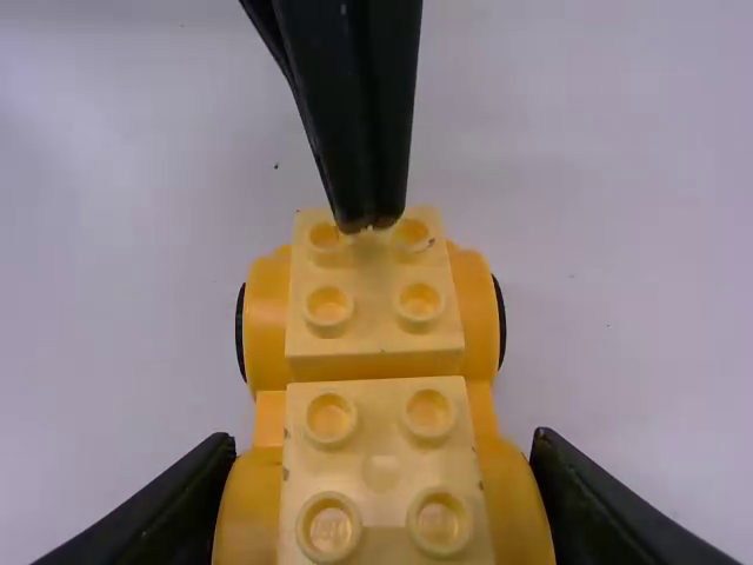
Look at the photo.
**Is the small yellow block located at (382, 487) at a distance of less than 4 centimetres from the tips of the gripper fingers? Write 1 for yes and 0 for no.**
1

